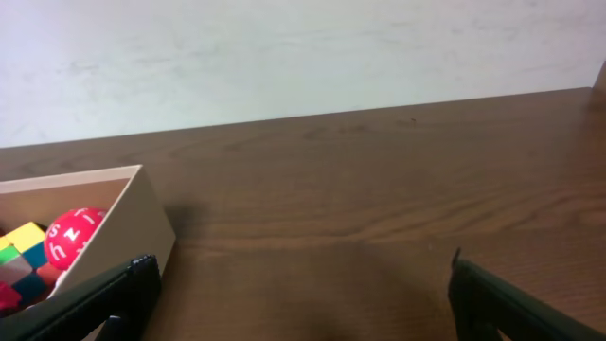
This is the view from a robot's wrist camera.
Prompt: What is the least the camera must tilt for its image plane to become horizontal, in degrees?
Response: 56 deg

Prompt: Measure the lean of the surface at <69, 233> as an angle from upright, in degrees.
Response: 55 deg

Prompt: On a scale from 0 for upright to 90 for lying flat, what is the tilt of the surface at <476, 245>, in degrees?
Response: 90 deg

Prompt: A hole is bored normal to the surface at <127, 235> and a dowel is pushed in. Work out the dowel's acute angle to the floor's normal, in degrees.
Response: 90 deg

